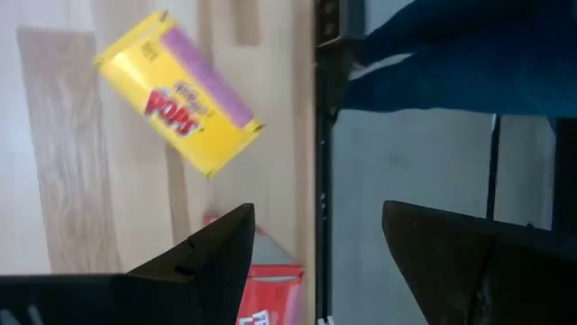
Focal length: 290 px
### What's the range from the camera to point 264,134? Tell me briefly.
It's about 0.281 metres away.

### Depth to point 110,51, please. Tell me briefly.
It's 0.125 metres away.

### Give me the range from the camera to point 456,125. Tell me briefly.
The depth is 1.264 metres.

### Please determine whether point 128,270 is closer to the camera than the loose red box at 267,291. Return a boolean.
False

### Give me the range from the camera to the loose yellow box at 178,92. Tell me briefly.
Roughly 0.132 metres.

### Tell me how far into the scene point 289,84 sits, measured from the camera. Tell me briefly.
Point 289,84 sits about 0.283 metres away.

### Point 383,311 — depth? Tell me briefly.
Estimated at 1.233 metres.

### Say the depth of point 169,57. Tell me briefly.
About 0.130 metres from the camera.

